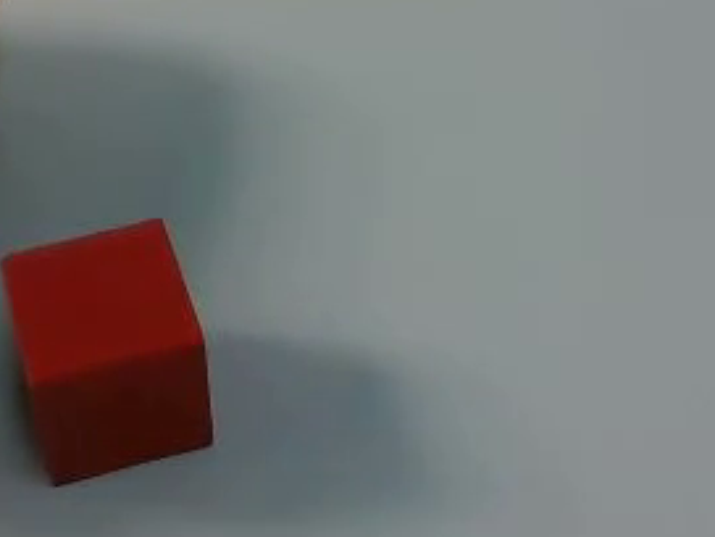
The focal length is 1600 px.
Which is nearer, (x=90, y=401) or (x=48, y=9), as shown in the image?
(x=90, y=401)

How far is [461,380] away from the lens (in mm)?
492

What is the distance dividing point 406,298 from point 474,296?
0.071 feet

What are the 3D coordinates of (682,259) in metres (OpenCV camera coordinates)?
(0.103, -0.003, 0.526)

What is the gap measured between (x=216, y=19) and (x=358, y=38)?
2.15 inches

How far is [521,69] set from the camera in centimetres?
58.7

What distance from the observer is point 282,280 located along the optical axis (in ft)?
1.698

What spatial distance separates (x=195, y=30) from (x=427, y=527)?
0.759 ft

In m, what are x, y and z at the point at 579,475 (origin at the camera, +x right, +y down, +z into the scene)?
(0.064, 0.060, 0.470)

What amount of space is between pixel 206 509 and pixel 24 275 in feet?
0.280

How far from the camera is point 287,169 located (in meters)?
0.551

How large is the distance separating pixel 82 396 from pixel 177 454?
4.5 centimetres

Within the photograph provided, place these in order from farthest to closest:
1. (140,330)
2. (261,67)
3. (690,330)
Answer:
1. (261,67)
2. (690,330)
3. (140,330)

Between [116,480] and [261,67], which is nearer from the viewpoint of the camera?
[116,480]

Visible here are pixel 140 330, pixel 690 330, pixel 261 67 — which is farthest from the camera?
pixel 261 67

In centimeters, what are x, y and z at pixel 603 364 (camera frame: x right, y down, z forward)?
(7.4, 2.9, 49.7)

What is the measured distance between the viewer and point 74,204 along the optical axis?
539 mm

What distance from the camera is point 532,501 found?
1.520 ft

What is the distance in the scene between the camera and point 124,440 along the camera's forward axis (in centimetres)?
45.6

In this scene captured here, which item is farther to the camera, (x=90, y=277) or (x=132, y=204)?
(x=132, y=204)

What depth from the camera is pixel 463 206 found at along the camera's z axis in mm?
541

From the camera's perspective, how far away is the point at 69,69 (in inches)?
23.01

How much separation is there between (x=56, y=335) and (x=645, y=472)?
6.83 inches
